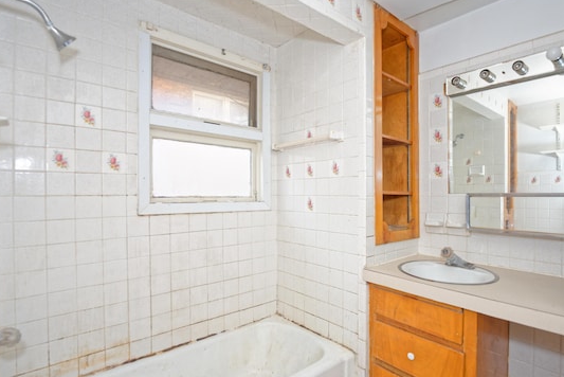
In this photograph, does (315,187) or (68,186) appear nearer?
(68,186)

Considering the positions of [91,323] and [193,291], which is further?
[193,291]

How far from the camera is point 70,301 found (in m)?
1.48

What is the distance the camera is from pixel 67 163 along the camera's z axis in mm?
1476

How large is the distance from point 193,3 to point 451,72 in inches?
61.7

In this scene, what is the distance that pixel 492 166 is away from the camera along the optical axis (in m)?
1.64

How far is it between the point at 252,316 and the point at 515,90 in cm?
209

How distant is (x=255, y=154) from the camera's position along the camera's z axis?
86.8 inches

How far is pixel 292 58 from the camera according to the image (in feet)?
6.95

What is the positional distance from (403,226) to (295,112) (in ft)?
3.44

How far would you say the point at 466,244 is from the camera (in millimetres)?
1746

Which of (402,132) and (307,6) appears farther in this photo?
(402,132)

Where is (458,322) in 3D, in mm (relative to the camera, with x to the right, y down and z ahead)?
(776, 587, 1265)

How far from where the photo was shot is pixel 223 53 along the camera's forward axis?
198 centimetres

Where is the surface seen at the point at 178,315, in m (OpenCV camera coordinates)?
(-0.60, 0.74, 1.78)

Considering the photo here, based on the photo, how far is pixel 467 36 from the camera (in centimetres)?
174

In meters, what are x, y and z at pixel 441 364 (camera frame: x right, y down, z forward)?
(0.73, 0.80, 1.31)

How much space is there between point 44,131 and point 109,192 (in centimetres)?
37

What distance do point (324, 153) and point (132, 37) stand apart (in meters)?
1.22

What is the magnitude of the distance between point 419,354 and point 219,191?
4.82 feet

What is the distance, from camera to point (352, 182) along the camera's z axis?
1.69 metres
